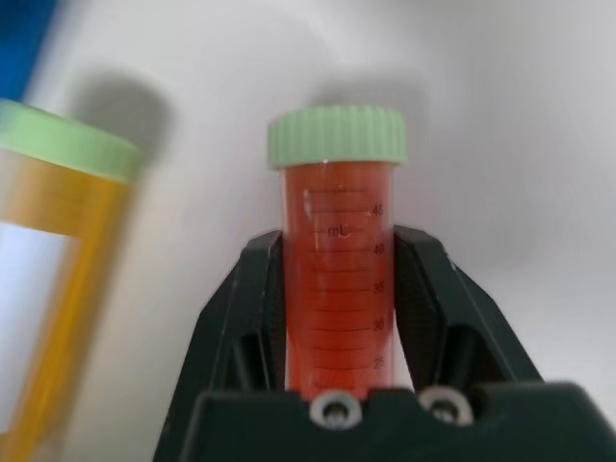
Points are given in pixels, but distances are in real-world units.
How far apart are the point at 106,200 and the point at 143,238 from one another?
1.7 cm

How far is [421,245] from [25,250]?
9.7 centimetres

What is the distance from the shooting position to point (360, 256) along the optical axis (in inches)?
3.37

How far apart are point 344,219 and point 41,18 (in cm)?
10.8

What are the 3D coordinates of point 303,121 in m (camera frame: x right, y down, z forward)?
(0.000, -0.024, 0.083)

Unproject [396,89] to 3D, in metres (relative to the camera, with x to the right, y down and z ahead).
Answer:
(0.027, -0.041, 0.111)

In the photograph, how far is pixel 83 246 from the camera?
10.1 centimetres

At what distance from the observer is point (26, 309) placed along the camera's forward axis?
3.80 inches

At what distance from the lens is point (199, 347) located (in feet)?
0.209

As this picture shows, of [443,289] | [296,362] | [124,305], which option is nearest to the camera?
[443,289]

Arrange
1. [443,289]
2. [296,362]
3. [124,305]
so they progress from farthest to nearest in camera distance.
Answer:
[124,305], [296,362], [443,289]

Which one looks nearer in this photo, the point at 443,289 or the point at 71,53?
the point at 443,289

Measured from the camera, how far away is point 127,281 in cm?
11.7

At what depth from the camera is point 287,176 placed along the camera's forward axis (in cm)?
9.0

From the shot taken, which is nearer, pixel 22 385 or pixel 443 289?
pixel 443 289

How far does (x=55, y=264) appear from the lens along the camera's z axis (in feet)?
0.314

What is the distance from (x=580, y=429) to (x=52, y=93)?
0.147 m

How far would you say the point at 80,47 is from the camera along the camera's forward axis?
114 mm

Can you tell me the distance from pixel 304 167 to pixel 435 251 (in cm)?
3.4

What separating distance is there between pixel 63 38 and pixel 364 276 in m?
0.113

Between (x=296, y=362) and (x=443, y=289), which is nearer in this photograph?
(x=443, y=289)

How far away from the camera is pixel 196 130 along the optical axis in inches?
4.48

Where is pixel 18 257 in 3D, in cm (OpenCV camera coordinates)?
(-7.3, 0.7, 9.6)
